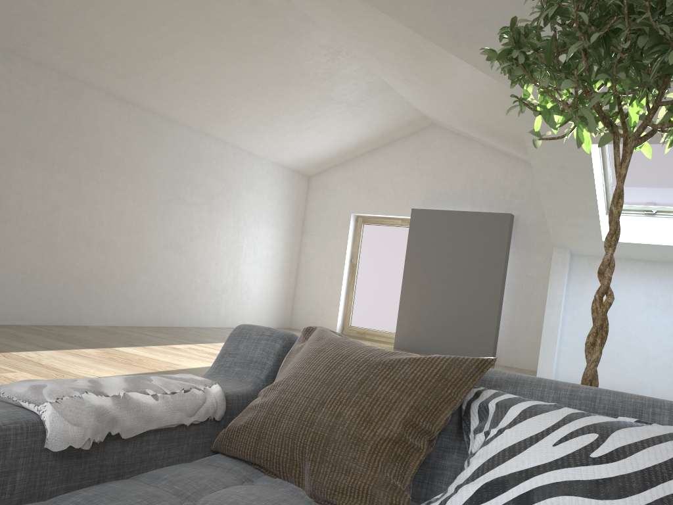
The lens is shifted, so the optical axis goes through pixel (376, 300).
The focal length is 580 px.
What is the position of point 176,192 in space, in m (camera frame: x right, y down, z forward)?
(-2.73, -1.48, 7.95)

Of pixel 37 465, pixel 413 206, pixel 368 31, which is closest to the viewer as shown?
pixel 37 465

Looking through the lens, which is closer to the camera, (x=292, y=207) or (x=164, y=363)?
(x=164, y=363)

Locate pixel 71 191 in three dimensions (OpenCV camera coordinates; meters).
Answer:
(-3.46, -1.25, 6.61)

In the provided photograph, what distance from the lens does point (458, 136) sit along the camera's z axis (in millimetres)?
9301

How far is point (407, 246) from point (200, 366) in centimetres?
487

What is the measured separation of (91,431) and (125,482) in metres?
0.14

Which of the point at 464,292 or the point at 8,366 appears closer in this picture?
the point at 8,366

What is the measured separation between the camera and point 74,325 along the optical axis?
22.5 ft

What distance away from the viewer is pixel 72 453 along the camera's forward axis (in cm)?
106

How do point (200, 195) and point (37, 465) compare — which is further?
point (200, 195)

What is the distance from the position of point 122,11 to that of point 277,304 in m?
5.43

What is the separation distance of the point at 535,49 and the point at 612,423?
1.17m

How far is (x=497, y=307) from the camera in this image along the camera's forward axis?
337 inches

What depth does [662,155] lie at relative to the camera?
5938 mm

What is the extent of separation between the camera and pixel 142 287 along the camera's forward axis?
764 cm

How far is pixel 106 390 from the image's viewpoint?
1.14 metres

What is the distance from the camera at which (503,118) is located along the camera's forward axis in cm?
649

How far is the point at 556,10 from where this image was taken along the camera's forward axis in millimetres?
1533

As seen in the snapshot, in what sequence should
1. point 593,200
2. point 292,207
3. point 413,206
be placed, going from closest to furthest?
point 593,200
point 413,206
point 292,207

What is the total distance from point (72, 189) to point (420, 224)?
4876mm

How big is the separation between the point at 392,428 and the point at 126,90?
7.04 meters

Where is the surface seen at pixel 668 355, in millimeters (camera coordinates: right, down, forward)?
(3503, 655, 7018)
